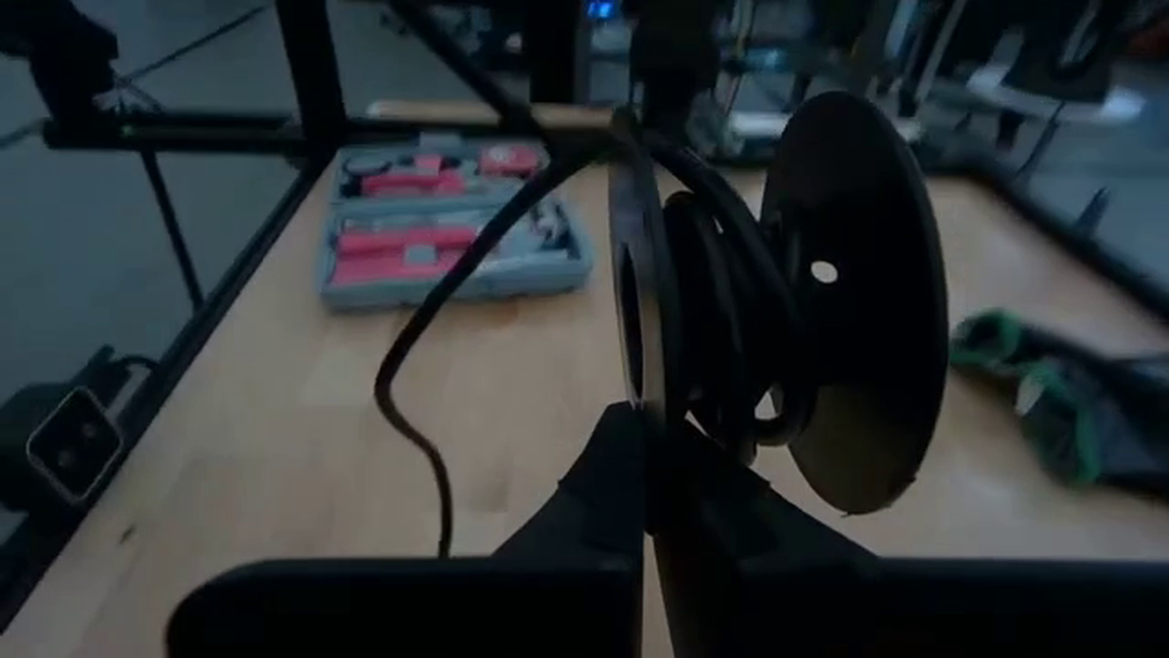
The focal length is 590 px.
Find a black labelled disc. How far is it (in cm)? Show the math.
Pixel: (850, 227)
Edge pixels: (800, 309), (945, 289)
Apparent span = √((945 - 800)² + (309 - 289)²) = 146 px
Actual span ≈ 2.3 cm
Distance = focal length × actual span / apparent span = 590 × 2.3 / 146 = 9.3 cm
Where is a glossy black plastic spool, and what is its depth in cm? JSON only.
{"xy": [744, 329], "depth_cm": 9.9}
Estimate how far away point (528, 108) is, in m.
0.631
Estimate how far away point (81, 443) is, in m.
0.281
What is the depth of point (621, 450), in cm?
8.5
